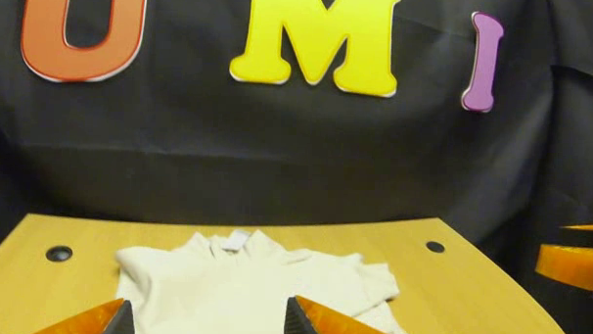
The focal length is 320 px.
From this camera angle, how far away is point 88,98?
1.509 ft

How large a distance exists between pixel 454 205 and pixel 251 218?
1.846 feet

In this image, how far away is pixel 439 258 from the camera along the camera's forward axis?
61.4cm

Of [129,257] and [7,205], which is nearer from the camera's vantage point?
[129,257]

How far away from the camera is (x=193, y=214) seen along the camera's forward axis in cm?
61.0

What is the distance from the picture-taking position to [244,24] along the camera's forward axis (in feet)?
1.604

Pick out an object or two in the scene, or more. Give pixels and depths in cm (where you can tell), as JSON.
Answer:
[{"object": "cream garment", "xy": [218, 323], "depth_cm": 34.0}, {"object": "thicker ribbed-looking collar", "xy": [233, 241], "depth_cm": 56.4}, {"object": "wall", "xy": [199, 147], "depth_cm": 55.3}, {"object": "table", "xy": [478, 294]}]

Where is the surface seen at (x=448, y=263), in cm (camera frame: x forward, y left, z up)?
(59.5, -34.3, -22.5)

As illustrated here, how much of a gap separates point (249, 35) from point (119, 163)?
1.184 ft

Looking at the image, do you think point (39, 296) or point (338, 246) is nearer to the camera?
point (39, 296)

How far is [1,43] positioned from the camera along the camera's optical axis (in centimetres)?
35.3

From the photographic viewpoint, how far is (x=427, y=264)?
1.922ft

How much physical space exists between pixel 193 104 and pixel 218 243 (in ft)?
0.956

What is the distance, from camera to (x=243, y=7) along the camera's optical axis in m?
0.477

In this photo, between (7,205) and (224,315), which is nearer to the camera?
(224,315)

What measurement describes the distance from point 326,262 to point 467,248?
1.307 ft

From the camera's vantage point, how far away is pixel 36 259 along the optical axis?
1.204ft

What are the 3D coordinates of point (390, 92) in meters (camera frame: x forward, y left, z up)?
(0.603, -0.198, 0.167)
